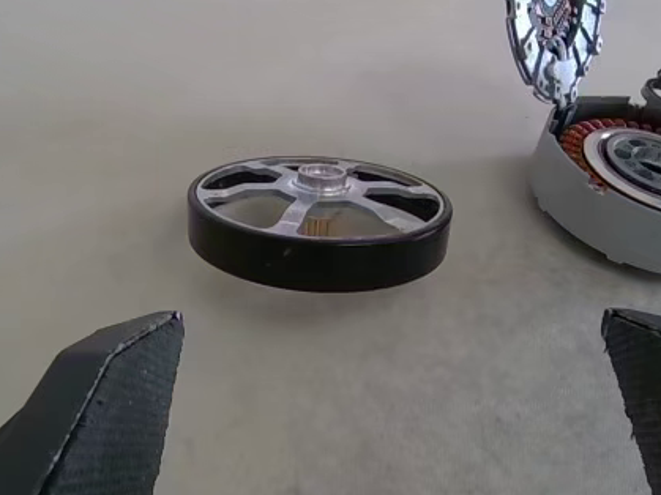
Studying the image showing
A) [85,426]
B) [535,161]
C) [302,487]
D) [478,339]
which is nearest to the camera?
[85,426]

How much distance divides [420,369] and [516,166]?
136mm

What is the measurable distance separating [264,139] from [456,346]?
126 mm

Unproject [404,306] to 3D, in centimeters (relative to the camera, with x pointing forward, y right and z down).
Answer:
(20.0, 2.4, 1.9)

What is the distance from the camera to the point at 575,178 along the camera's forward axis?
232mm

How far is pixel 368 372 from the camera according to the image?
177 millimetres

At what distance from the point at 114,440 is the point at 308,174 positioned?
152 mm

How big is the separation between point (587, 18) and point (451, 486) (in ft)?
0.652

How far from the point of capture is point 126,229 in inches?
8.23

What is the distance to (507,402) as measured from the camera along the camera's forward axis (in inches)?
6.93

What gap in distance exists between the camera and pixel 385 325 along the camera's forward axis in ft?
0.631

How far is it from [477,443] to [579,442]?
0.099 feet

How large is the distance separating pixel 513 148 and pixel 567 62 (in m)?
0.050

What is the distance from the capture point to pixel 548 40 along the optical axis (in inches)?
9.47

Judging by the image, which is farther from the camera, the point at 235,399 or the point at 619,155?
the point at 619,155

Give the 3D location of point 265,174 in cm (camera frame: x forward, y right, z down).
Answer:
(22.3, -2.3, -2.6)

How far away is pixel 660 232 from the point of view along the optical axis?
22.2 cm

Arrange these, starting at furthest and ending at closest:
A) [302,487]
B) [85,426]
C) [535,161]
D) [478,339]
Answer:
[535,161], [478,339], [302,487], [85,426]

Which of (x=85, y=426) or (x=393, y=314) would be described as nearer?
(x=85, y=426)

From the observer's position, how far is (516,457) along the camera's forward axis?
162mm

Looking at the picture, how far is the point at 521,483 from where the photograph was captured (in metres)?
0.156

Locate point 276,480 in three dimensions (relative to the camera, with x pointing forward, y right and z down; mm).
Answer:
(147, -13, 56)
